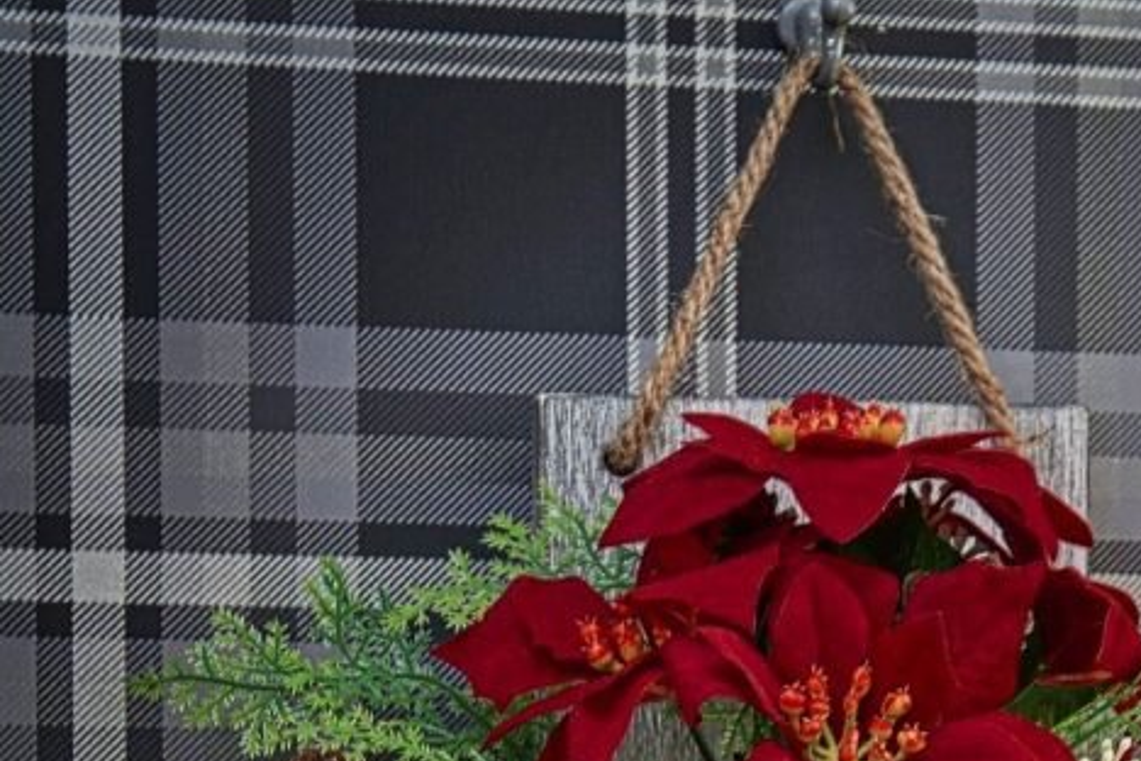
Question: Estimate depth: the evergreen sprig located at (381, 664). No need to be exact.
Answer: about 0.80 m

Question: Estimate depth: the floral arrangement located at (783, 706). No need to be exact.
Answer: about 0.71 m

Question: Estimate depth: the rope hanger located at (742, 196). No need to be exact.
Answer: about 0.84 m

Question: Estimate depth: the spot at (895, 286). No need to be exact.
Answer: about 0.88 m

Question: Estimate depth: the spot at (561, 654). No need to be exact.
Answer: about 0.74 m

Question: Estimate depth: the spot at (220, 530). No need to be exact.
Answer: about 0.86 m

